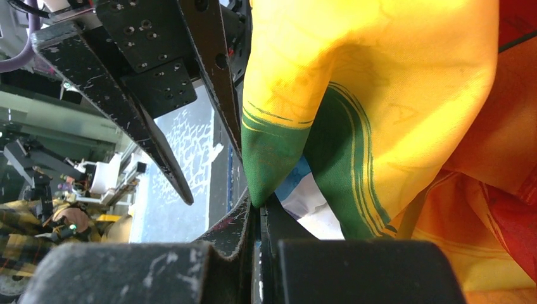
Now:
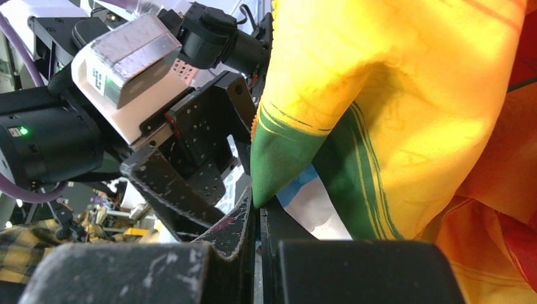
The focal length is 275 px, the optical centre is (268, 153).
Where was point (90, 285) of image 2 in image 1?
on the gripper
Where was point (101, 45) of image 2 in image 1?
out of view
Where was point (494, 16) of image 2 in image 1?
out of view
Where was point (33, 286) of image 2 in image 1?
on the gripper
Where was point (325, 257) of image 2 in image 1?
on the gripper
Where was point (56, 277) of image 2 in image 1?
on the gripper
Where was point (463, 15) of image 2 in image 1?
out of view
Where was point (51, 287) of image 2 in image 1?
on the gripper
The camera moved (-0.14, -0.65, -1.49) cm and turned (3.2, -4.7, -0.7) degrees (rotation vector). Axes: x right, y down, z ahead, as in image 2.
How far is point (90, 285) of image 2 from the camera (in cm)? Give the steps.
In image 1: it moves with the camera, so can't triangulate
Depth by eye ≈ 3.0 cm
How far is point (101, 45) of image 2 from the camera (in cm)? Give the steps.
In image 1: out of view, so can't triangulate
Depth by eye ≈ 13.0 cm
